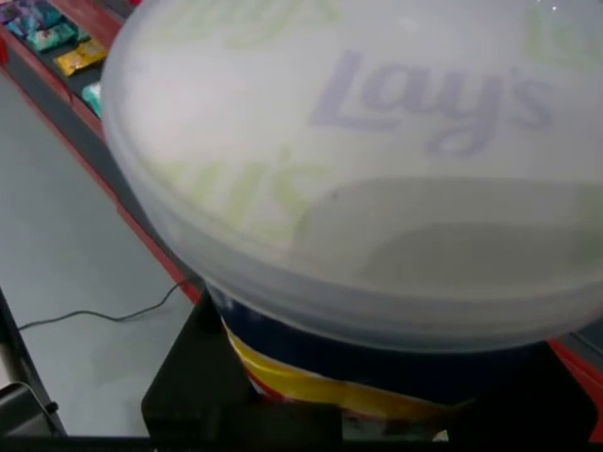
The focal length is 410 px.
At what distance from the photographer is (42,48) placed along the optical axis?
1.153 metres

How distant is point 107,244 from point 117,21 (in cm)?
104.3

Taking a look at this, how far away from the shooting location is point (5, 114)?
1.766 metres

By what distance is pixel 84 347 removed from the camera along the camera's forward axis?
121.3 centimetres

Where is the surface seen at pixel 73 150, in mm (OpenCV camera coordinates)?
(-853, -285, 1573)

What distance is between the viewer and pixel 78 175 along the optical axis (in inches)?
61.62

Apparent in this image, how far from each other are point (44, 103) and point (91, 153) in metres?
0.395

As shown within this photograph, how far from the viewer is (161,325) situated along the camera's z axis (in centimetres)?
122.5

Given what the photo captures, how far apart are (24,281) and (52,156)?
1.752 ft

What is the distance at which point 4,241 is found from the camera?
1.436 m

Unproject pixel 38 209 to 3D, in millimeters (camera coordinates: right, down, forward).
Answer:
(-937, -60, 1498)

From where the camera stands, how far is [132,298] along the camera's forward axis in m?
1.283

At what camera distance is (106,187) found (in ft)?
4.855

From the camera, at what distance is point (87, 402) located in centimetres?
112.6

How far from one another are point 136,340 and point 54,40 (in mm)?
868

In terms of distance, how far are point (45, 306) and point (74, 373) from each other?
256mm

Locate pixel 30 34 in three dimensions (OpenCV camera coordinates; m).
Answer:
(-0.748, -0.530, 1.163)

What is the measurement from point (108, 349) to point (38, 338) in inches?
8.88
